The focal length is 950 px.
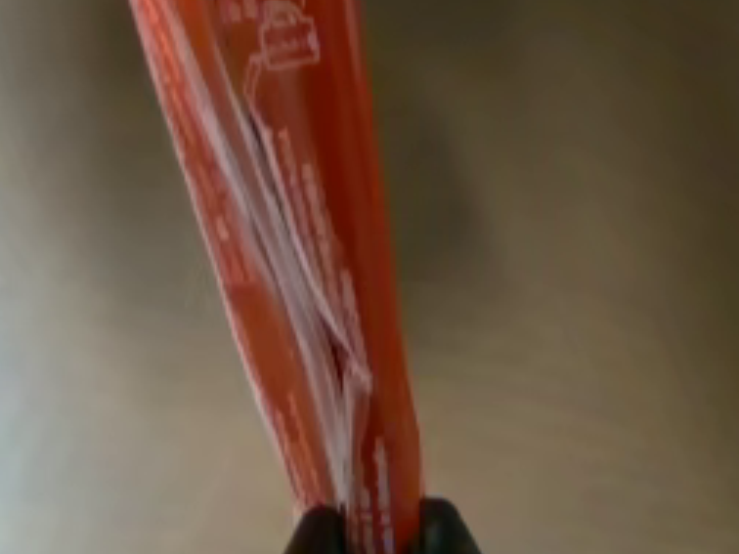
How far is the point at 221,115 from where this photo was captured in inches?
3.10

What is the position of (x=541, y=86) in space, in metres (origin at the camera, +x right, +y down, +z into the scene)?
(0.030, -0.034, 0.166)

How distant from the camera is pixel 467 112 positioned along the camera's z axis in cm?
16.2

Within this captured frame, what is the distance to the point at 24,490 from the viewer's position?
0.496 feet

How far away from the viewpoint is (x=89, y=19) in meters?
0.14

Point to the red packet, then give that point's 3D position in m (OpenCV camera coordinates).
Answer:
[265, 101], at (-0.008, -0.014, 0.077)

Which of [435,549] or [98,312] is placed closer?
[435,549]

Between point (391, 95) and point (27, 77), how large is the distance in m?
0.06

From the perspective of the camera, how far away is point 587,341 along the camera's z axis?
0.19 meters

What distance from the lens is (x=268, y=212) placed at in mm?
80

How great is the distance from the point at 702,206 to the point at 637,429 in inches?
1.87

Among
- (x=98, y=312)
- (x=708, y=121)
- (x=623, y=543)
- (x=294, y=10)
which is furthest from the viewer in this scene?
(x=623, y=543)

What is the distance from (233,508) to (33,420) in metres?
0.04

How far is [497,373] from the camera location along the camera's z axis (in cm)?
18.0

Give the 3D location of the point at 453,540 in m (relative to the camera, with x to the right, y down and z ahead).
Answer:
(0.007, 0.023, 0.085)

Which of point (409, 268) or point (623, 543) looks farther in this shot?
point (623, 543)

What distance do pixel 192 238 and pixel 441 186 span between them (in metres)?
0.04

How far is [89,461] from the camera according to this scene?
6.05 inches
